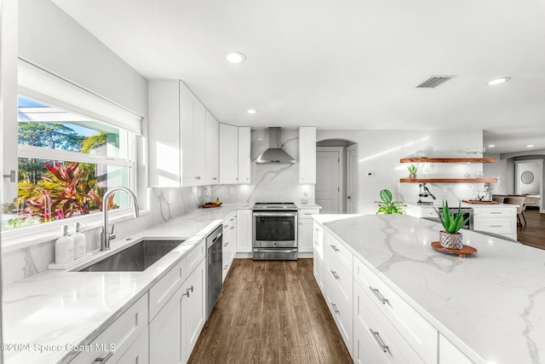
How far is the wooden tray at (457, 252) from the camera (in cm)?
141.8
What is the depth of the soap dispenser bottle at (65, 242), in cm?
136.4
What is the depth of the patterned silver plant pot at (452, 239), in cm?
144.8
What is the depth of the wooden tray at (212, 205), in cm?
408.2
